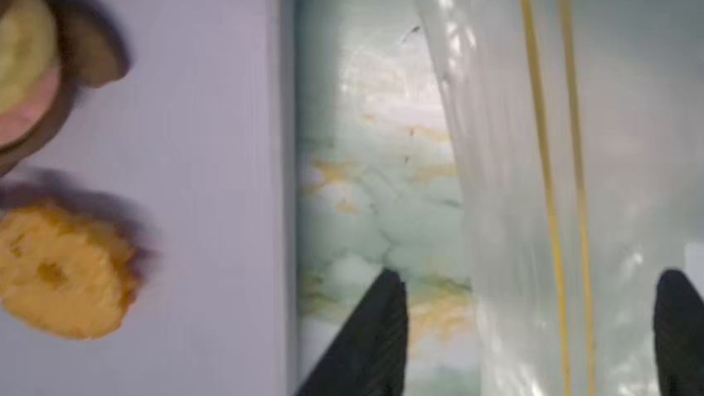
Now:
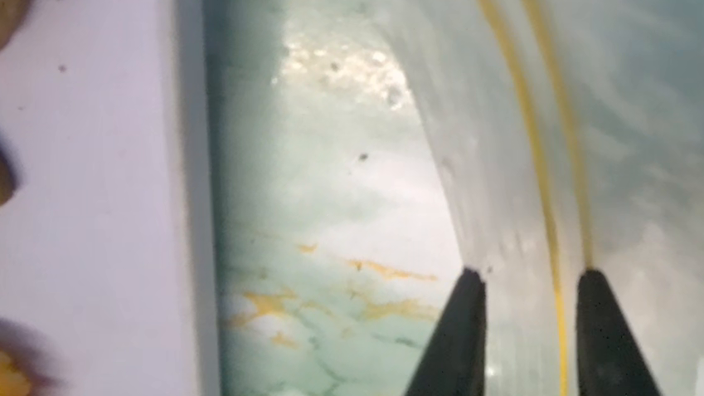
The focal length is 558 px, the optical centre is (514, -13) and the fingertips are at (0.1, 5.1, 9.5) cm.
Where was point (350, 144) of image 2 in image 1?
[404, 20]
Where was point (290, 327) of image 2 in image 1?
[353, 194]
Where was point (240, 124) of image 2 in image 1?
[314, 6]
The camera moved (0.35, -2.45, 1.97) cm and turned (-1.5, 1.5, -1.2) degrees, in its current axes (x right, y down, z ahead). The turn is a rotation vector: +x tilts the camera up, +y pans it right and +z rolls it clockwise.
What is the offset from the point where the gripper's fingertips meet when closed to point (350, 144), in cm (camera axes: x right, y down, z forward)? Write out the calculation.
Match in image 1: (404, 20)
Lens distortion: small
With the camera's turn undone = (404, 20) rotated by (1.5, -1.5, 1.2) degrees = (388, 3)
Disparity in y = 3 - 144 = -141 px
Pixels from centre = 3 - (-13) = 16 px
Depth = (focal length * move down - pixels from centre * move ahead) / disparity = (558 * (-2.45) - 16 * 1.97) / (-141) = (-1367.1 - 31.52) / (-141) = -1398.62 / (-141) = 9.9 cm
Right of the camera ~ -2.9 cm
Down from the camera ~ 2.6 cm
Offset = (right, down, depth) - fingertips = (-2.9, 2.6, 9.9) - (0.1, 5.1, 9.5) = (-3.0, -2.5, 0.4) cm
If I closed now, would that point be between the fingertips? no
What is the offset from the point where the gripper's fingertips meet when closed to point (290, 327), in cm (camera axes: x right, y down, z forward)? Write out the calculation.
Match in image 1: (353, 194)
Lens distortion: small
With the camera's turn undone = (353, 194) rotated by (1.5, -1.5, 1.2) degrees = (334, 176)
Disparity in y = 176 - 327 = -151 px
Pixels from centre = 176 - (-13) = 189 px
Depth = (focal length * move down - pixels from centre * move ahead) / disparity = (558 * (-2.45) - 189 * 1.97) / (-151) = (-1367.1 - 372.33) / (-151) = -1739.43 / (-151) = 11.5 cm
Right of the camera ~ -4.7 cm
Down from the camera ~ 6.6 cm
Offset = (right, down, depth) - fingertips = (-4.7, 6.6, 11.5) - (0.1, 5.1, 9.5) = (-4.8, 1.5, 2.0) cm
If I closed now, would that point be between the fingertips? no
